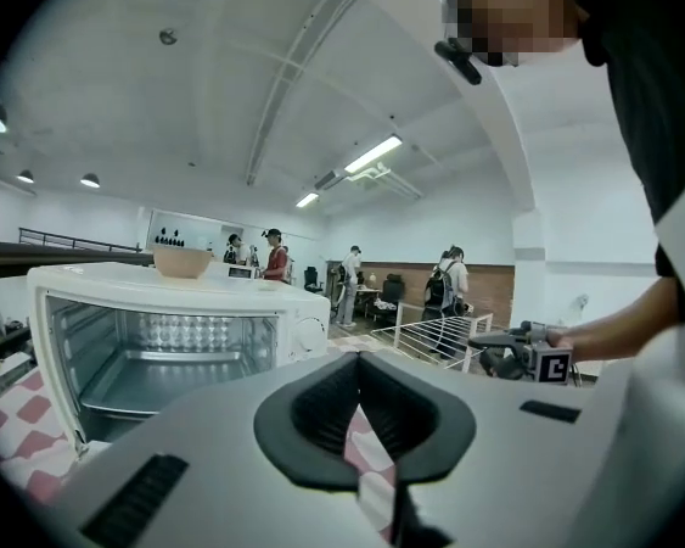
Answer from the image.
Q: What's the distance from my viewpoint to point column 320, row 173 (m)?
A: It's 4.23 meters away.
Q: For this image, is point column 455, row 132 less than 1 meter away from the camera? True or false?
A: False
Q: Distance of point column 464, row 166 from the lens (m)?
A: 2.52 meters, roughly.
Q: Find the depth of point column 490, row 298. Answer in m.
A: 2.28 meters, roughly.
